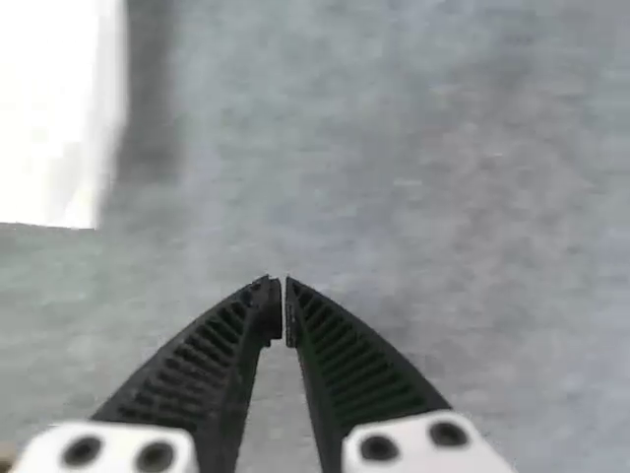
Q: If I'm looking through this camera, how far away is the point at <515, 65> (mm)? No need to be exact.
A: 175
Q: For this photo, is the point at <276, 30> or the point at <194, 376> closer to the camera?
A: point at <194, 376>
Q: the point at <587, 210> or the point at <87, 92> nearer to camera
A: point at <87, 92>
Q: Estimate the true distance between the point at <587, 210> and the point at <515, 65>. [mm] No need to be exact.
A: 71
